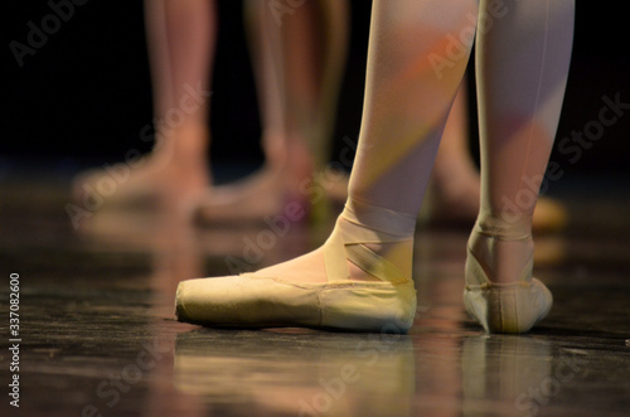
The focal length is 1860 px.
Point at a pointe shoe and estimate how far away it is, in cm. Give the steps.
Location: (306, 296)
Opposite edges: (175, 304), (412, 289)
Apparent size = √((412 − 175)² + (304 − 289)²) = 237 px
Physical size ≈ 23.5 cm
Distance from the camera = focal length × physical size / apparent size = 1860 × 23.5 / 237 = 184.4 cm
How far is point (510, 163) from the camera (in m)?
1.869
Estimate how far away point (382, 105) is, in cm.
180.7
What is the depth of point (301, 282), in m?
1.851
